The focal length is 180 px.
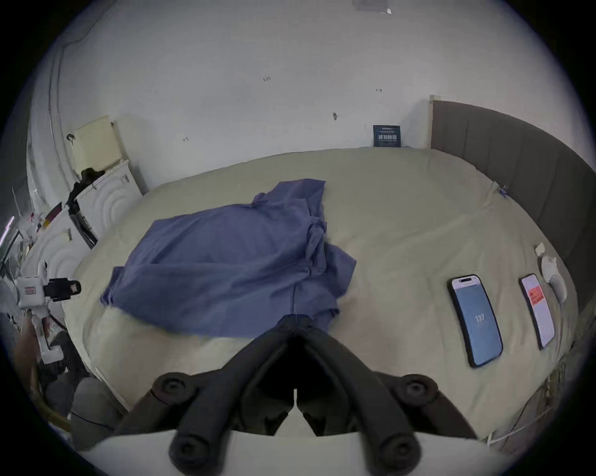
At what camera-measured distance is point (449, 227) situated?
0.286m

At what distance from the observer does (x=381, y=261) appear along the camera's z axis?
10.60 inches

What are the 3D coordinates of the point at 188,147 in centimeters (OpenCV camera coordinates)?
(-75.6, -62.6, 96.6)

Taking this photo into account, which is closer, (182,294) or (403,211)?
(182,294)

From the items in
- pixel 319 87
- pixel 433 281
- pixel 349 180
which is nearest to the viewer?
pixel 433 281

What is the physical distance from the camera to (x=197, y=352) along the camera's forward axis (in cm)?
19.3

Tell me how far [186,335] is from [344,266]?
10.55 inches

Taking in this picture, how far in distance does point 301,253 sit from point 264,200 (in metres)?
0.217

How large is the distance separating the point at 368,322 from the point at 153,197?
1.242 meters

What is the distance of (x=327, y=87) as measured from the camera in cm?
71.8

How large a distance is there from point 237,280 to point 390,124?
3.682 feet

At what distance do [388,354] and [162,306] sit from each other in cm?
34.0

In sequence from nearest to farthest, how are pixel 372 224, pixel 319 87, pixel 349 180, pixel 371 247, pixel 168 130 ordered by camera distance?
pixel 371 247, pixel 372 224, pixel 349 180, pixel 319 87, pixel 168 130

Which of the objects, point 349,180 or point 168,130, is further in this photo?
point 168,130

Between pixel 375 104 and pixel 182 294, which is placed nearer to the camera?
pixel 182 294

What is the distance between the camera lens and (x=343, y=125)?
858 millimetres

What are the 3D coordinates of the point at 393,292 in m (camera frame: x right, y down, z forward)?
(0.138, 0.078, 0.225)

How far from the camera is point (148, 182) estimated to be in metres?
1.137

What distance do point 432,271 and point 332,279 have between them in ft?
0.566

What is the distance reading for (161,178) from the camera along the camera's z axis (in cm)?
112.1

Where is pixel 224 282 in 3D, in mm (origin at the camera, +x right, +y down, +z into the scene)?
(-112, 68, 248)

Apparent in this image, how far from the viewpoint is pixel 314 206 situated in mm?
399

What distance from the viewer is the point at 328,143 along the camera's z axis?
3.077 feet
